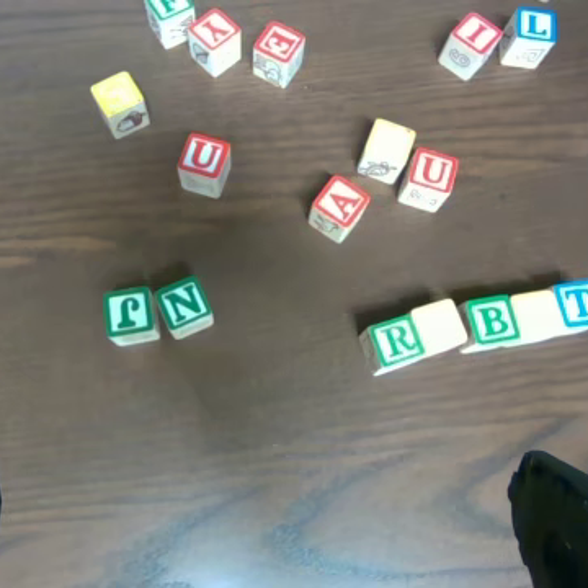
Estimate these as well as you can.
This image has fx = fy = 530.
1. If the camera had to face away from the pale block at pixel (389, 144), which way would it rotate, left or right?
left
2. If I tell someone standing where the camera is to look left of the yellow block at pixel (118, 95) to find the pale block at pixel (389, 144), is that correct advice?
no
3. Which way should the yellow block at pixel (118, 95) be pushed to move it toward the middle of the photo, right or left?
right
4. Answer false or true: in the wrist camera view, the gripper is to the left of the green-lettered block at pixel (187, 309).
false
